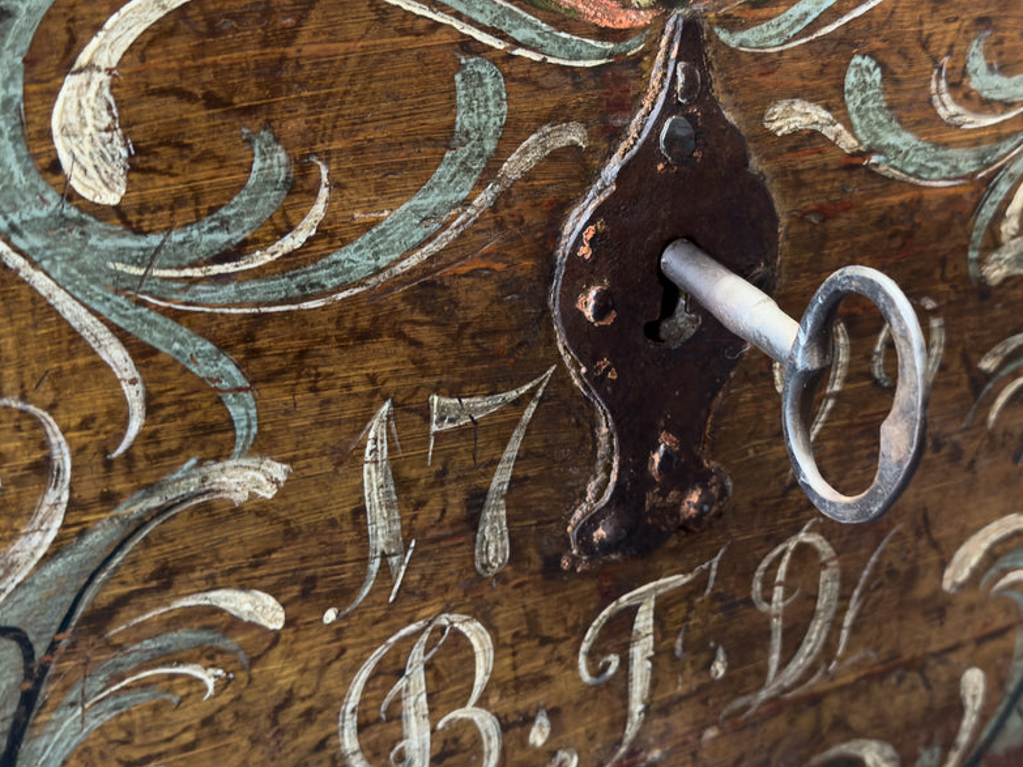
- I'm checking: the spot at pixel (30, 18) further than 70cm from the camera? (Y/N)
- N.
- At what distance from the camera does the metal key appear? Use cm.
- 37.2cm.
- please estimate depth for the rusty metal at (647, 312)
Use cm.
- 43.7cm.
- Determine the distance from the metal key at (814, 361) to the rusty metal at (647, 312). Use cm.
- 7.6cm.
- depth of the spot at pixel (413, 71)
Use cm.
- 38.4cm.
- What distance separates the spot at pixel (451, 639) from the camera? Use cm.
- 44.2cm.
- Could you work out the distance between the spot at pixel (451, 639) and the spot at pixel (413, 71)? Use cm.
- 15.1cm.
